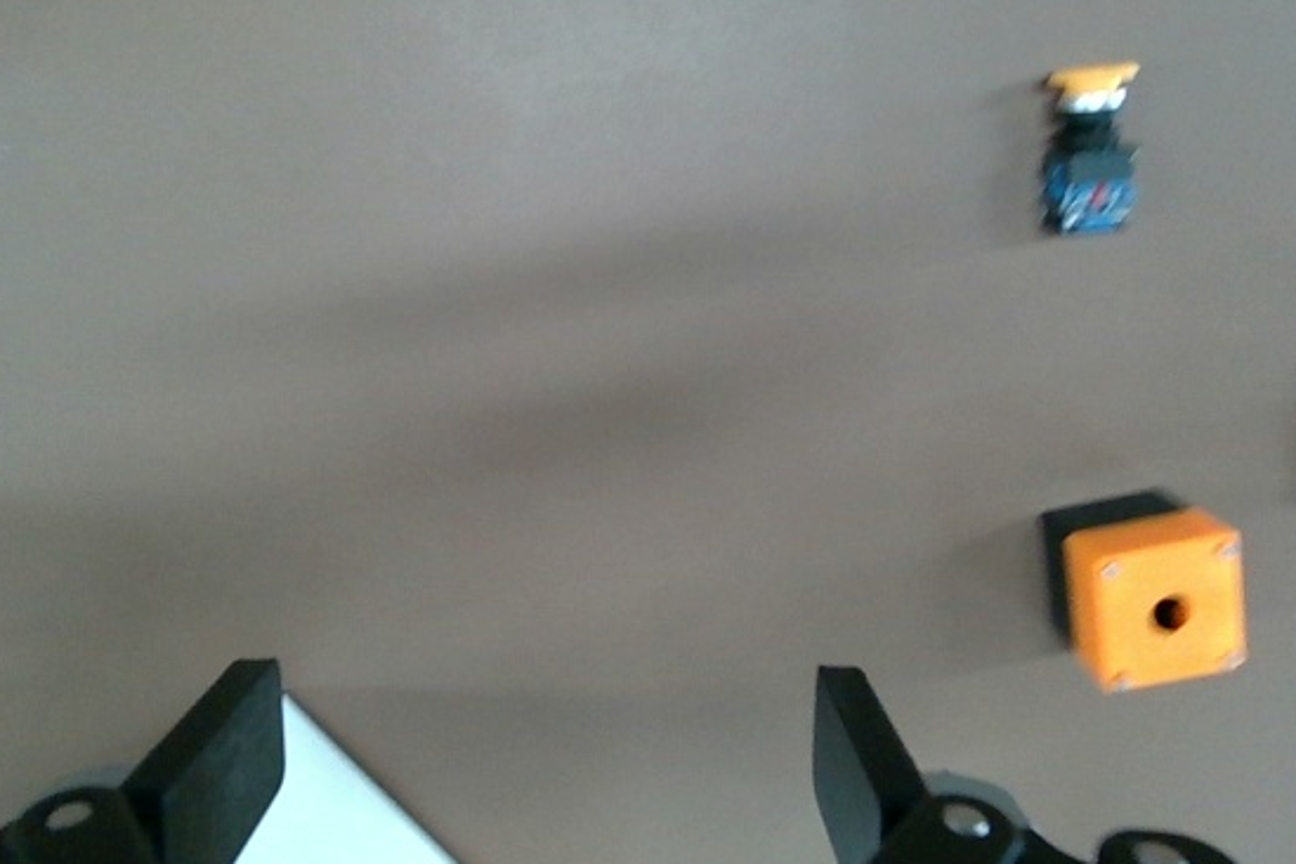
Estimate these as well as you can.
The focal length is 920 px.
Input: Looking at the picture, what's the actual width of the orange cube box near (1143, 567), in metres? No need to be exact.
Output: 0.10 metres
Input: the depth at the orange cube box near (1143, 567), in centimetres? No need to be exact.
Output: 46 centimetres
